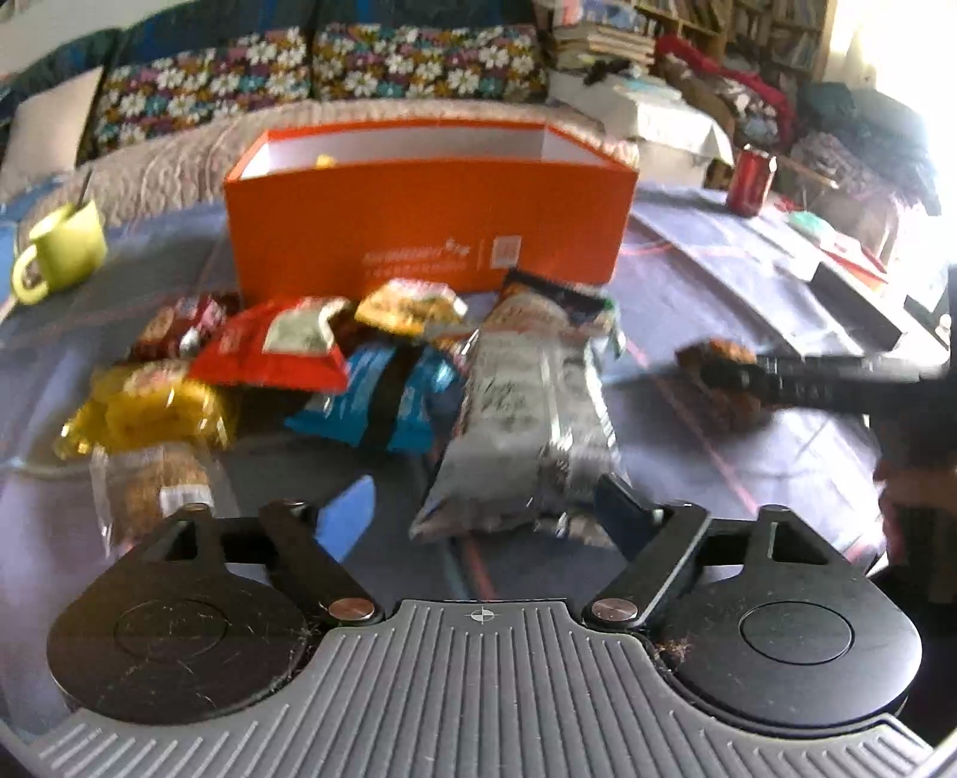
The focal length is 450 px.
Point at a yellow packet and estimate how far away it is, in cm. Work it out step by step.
Position in the image: (404, 306)
Endpoints: (362, 301), (464, 315)
Apparent span = √((464 − 362)² + (315 − 301)²) = 103 px
Physical span ≈ 6.1 cm
Depth = focal length × physical span ÷ apparent span = 450 × 6.1 ÷ 103 = 26.7 cm
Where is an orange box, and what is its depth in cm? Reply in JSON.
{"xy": [453, 203], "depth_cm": 27.0}
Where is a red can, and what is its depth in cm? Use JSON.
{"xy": [755, 166], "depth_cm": 55.7}
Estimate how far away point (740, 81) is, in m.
1.209
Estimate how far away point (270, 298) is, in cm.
27.3
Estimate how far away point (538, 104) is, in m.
1.191
